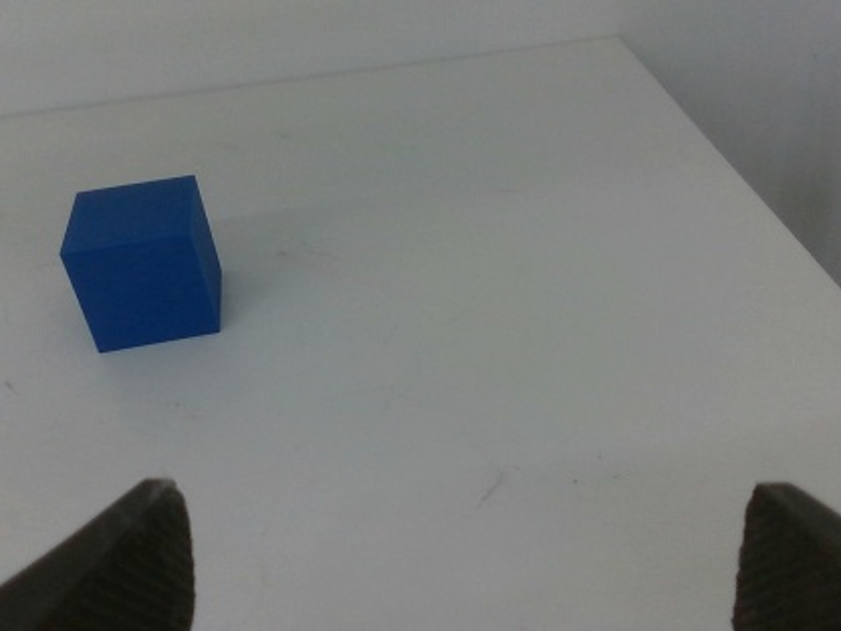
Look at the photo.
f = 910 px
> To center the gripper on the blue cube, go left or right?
left
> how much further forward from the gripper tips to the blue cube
9.6 in
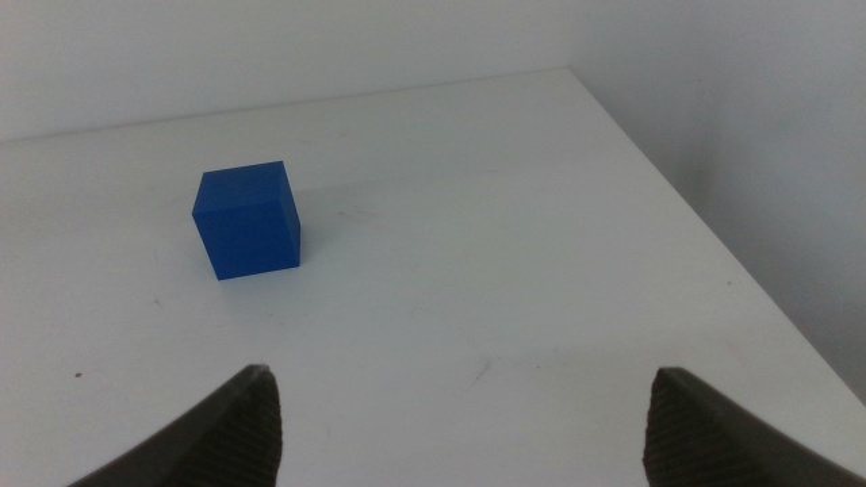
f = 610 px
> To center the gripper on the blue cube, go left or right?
left
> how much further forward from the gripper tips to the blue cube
9.6 in
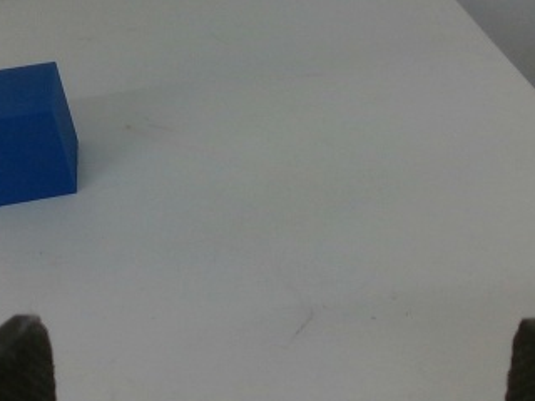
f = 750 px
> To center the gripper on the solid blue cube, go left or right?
left
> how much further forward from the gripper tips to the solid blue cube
9.5 in
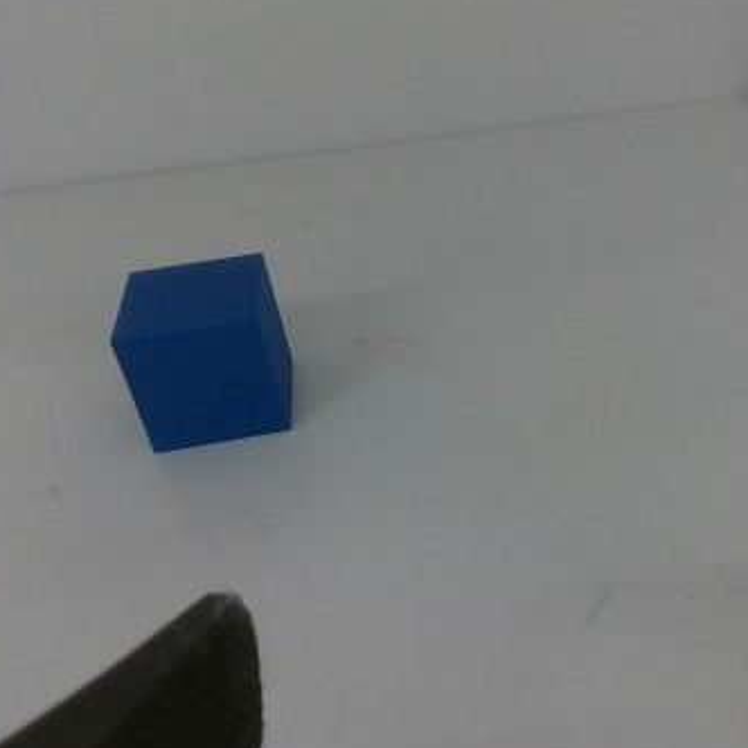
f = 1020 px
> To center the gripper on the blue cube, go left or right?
left
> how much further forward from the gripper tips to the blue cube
9.6 in
